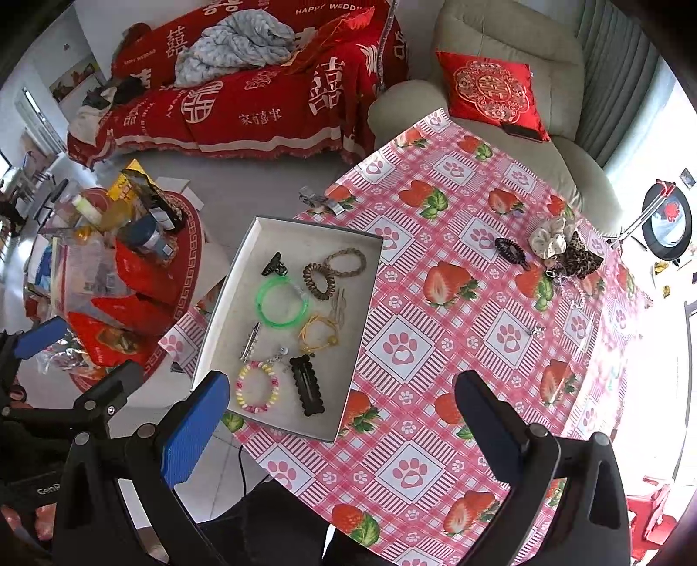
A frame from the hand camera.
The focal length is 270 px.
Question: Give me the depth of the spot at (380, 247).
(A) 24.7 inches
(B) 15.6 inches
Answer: (B)

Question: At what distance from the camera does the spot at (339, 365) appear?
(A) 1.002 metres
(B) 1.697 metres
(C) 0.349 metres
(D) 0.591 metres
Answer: (C)

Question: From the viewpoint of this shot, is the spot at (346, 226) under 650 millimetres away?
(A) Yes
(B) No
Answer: (A)

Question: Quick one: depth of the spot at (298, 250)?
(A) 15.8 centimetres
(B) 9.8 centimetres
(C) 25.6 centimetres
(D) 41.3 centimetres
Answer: (D)

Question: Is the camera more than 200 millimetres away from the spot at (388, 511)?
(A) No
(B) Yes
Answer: (B)

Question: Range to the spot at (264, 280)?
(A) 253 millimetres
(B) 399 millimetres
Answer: (B)

